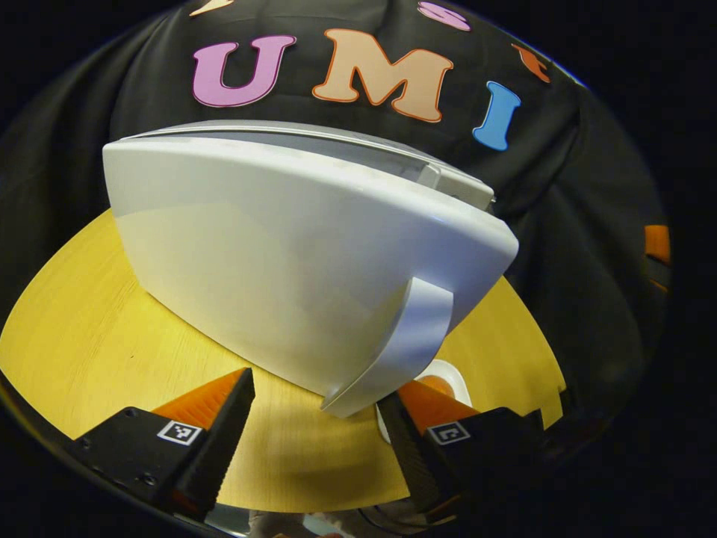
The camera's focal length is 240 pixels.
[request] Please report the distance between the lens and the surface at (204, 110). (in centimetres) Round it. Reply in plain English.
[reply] From the viewpoint of this photo, the surface at (204, 110) is 45 centimetres away.
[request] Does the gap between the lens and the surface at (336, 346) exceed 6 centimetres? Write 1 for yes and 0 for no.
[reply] 1
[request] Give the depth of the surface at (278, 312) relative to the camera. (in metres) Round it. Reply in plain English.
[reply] From the viewpoint of this photo, the surface at (278, 312) is 0.14 metres away.
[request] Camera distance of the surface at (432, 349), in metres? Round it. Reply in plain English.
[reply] The distance from the camera to the surface at (432, 349) is 0.09 metres.
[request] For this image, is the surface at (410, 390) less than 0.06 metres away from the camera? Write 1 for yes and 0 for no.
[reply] 0
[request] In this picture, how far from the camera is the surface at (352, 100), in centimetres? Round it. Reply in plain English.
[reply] Relative to the camera, the surface at (352, 100) sits at a depth of 48 centimetres.
